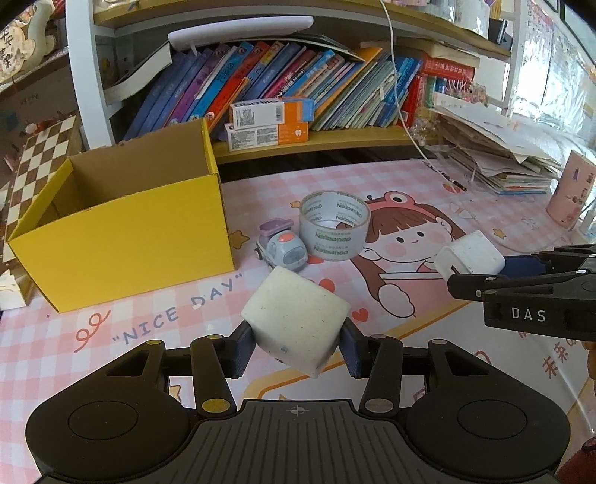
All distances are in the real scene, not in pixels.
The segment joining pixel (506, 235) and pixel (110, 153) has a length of 63.6 cm.
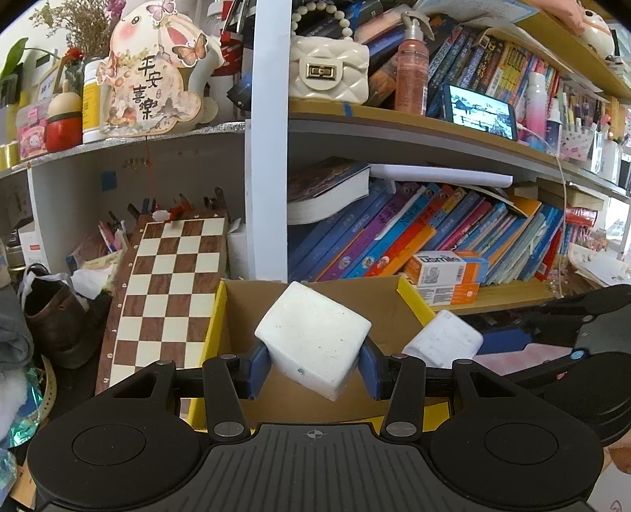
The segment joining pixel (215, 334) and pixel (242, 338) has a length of 12.0 cm.
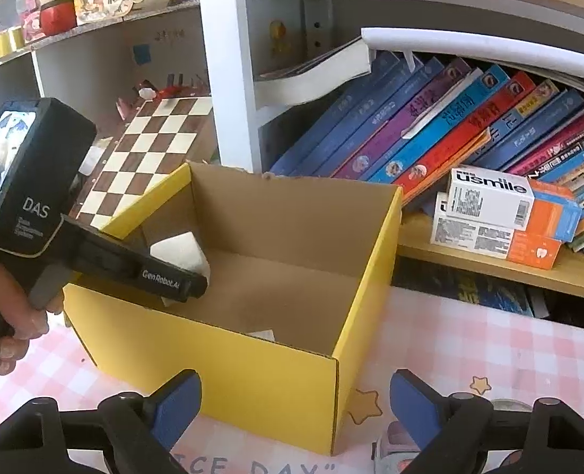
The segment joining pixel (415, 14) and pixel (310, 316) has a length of 45.7 cm.
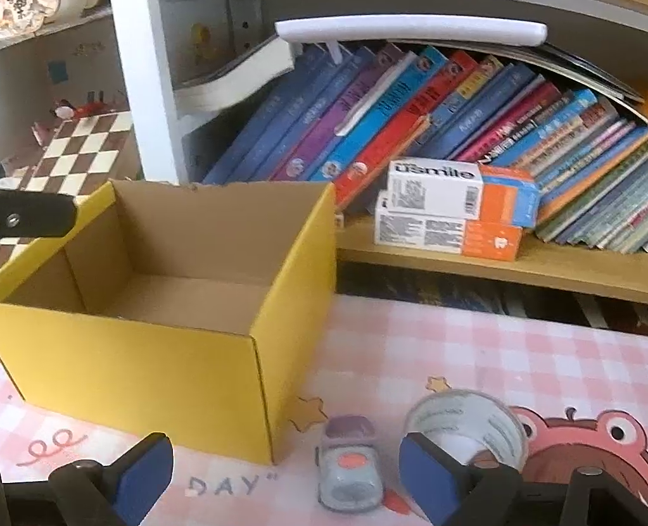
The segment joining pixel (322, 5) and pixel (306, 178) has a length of 27.8 cm.
